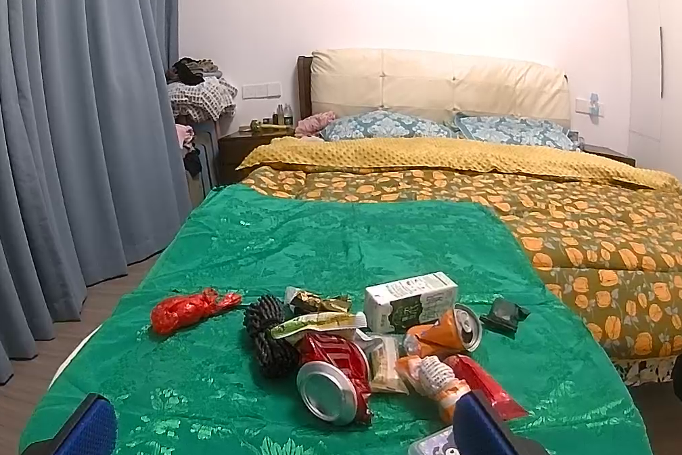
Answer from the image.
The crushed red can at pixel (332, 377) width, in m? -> About 0.066 meters.
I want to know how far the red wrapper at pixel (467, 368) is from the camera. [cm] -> About 37.2 centimeters.
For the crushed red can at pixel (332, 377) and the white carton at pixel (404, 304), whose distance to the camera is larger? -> The white carton.
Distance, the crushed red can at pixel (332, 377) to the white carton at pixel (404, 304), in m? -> About 0.175 meters.
